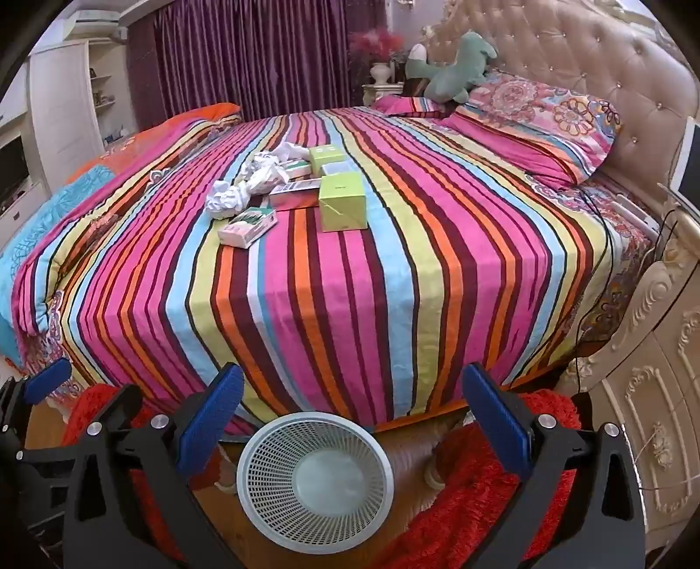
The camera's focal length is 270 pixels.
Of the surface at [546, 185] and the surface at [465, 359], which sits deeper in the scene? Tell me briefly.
That would be the surface at [546, 185].
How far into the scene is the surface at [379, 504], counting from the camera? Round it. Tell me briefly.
Somewhere near 13 inches.
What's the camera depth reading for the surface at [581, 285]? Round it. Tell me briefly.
I'd estimate 13 inches.
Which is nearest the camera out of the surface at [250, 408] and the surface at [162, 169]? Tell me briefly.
Going with the surface at [250, 408].
